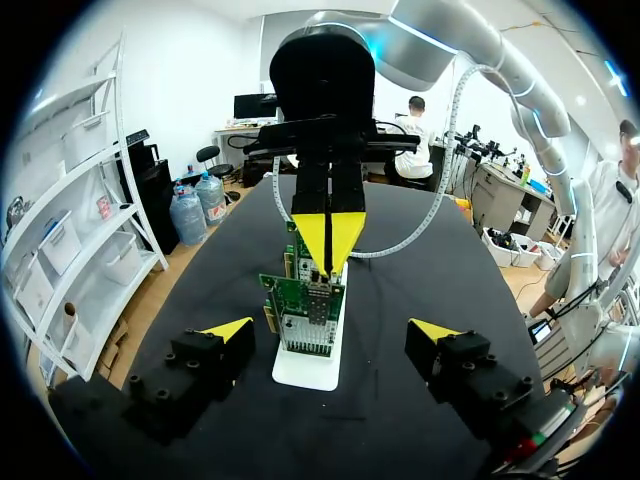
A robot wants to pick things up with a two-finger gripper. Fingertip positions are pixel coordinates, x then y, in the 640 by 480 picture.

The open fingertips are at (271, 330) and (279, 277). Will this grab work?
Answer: Yes

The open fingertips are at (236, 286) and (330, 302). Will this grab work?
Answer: No

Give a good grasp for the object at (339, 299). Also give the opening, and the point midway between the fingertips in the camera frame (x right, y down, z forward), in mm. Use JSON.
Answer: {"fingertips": [[255, 295], [351, 317]], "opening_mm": 83, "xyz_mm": [-23, 50, 164]}

